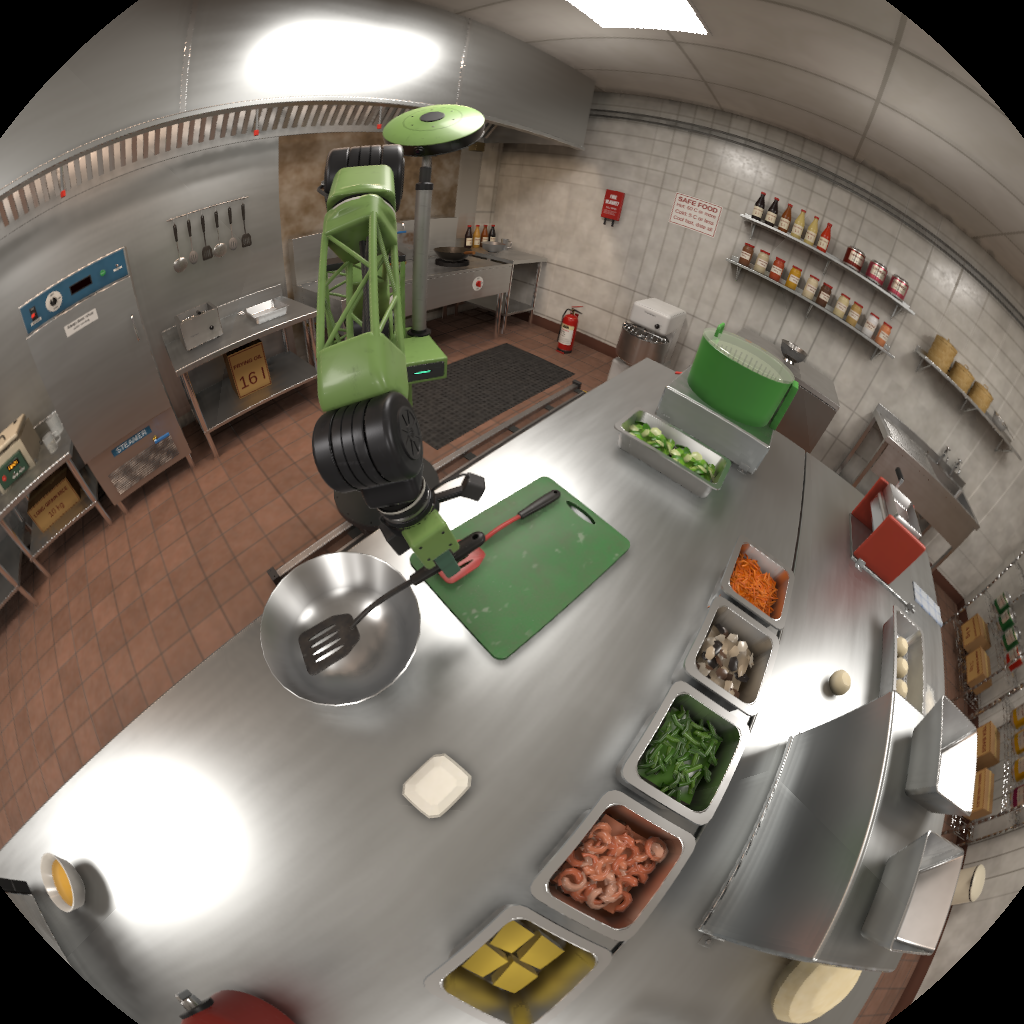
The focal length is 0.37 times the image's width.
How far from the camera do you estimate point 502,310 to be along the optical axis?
3.512 meters

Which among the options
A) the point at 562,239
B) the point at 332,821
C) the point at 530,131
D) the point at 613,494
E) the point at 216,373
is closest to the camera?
the point at 332,821

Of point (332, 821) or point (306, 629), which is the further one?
point (306, 629)

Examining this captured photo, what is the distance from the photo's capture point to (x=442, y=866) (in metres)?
0.355

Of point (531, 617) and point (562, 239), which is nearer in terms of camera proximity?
point (531, 617)

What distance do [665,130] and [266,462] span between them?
3.991 metres

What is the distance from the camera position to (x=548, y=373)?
10.178ft

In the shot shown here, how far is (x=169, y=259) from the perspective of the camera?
1.368m

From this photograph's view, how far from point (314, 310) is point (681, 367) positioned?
3074 millimetres

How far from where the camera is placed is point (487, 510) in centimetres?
78.4

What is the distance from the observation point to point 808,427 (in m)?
2.051

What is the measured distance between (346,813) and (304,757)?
0.344 ft

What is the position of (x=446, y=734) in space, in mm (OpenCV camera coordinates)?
(-97, 328, 493)

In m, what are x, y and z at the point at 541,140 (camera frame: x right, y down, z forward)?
(0.263, -3.306, 2.247)

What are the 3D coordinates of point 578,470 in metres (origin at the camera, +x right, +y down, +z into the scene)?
(0.163, -0.102, 0.923)

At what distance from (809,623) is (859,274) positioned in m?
2.713

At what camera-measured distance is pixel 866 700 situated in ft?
1.784

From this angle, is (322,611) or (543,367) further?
(543,367)

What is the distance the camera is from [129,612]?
47.40 inches

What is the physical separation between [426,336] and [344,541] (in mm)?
1039

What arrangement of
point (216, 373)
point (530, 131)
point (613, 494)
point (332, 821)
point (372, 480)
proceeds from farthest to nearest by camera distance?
point (216, 373)
point (530, 131)
point (613, 494)
point (332, 821)
point (372, 480)

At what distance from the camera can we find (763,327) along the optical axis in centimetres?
242.6

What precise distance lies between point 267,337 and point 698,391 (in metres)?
3.036
